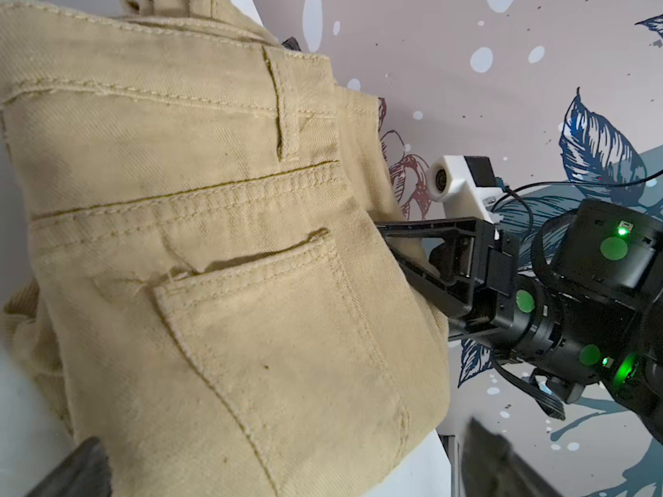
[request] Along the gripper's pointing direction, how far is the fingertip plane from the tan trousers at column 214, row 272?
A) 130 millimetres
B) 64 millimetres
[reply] B)
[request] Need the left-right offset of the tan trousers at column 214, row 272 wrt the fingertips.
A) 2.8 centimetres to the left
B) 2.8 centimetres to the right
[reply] A)
